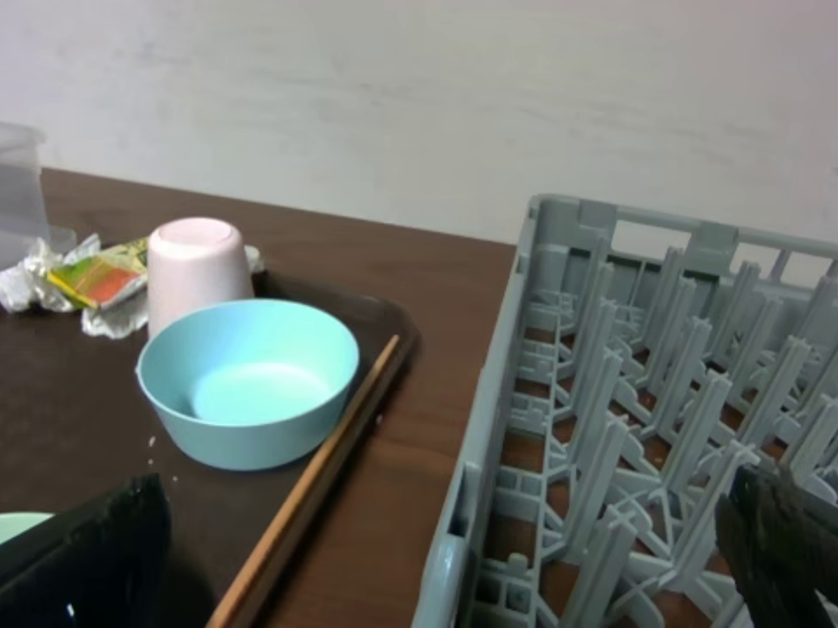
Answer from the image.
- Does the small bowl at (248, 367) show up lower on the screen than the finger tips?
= no
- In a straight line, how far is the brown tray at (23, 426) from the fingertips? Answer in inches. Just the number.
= 12.5
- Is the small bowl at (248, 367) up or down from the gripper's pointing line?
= down
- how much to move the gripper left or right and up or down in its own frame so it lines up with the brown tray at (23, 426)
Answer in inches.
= left by 9.1 and down by 4.6
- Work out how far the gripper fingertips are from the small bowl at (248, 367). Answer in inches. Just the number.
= 11.9
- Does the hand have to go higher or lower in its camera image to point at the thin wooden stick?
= down
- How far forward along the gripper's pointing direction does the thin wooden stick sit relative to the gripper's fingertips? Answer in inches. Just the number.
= 3.9
